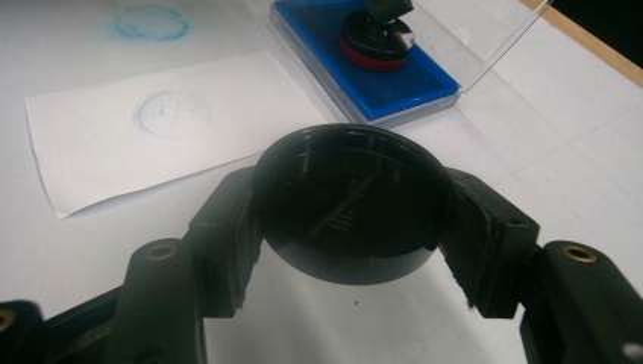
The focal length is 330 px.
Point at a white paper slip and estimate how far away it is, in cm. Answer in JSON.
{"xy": [128, 134], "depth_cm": 18.0}
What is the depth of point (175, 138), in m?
0.184
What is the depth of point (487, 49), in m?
0.305
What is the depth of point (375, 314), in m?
0.150
